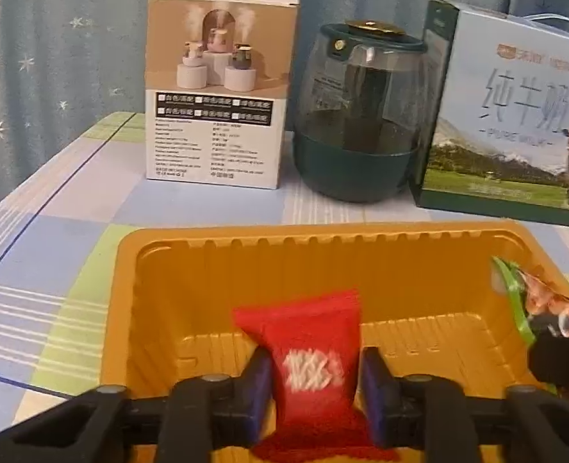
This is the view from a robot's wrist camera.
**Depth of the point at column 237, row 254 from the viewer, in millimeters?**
Around 283 millimeters.

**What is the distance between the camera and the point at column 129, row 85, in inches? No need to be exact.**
Maybe 26 inches.

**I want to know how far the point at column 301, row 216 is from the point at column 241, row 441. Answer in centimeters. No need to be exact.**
It's about 35 centimeters.

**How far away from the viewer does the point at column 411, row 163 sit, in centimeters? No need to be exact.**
It's 46 centimeters away.

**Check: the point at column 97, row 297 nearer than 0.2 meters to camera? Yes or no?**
No

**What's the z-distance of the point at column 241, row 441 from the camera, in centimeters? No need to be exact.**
Maybe 9 centimeters.

